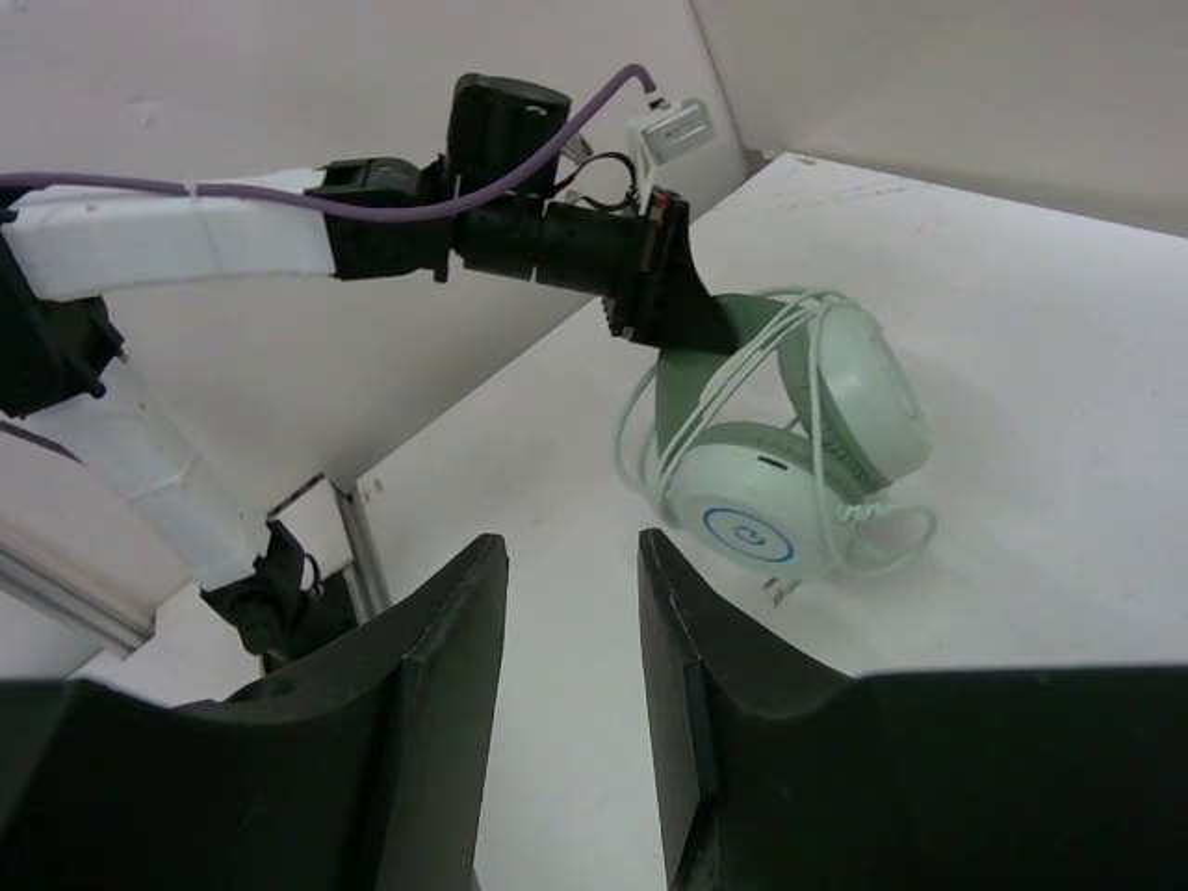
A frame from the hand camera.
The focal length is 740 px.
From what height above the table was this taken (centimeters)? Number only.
43.8
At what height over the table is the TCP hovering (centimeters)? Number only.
33.8
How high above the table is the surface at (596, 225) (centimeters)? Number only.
24.6
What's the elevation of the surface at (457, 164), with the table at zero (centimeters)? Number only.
32.1
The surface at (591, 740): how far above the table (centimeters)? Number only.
0.0
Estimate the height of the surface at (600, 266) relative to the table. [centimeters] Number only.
22.4
